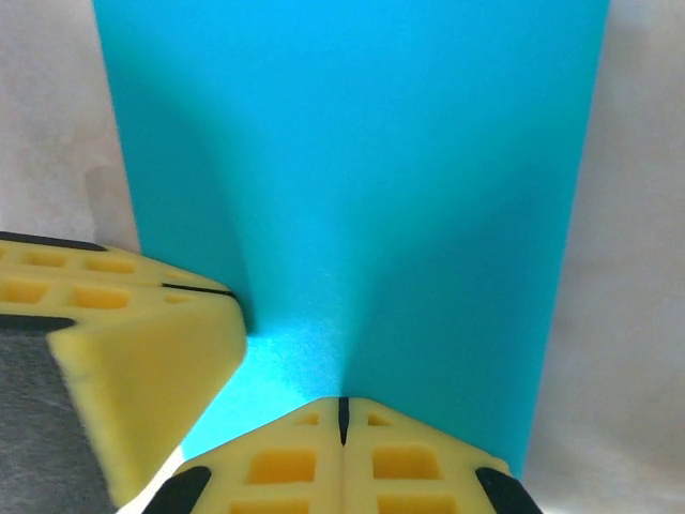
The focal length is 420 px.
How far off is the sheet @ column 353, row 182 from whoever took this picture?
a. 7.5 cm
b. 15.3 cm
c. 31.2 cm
a
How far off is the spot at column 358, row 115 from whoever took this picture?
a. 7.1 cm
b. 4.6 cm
a
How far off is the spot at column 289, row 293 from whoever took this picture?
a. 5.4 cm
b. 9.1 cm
b
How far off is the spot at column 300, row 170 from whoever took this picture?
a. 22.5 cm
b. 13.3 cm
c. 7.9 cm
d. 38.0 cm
c
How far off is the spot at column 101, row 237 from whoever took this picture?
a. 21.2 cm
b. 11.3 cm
b
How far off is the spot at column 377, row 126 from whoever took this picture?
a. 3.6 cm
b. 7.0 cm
b
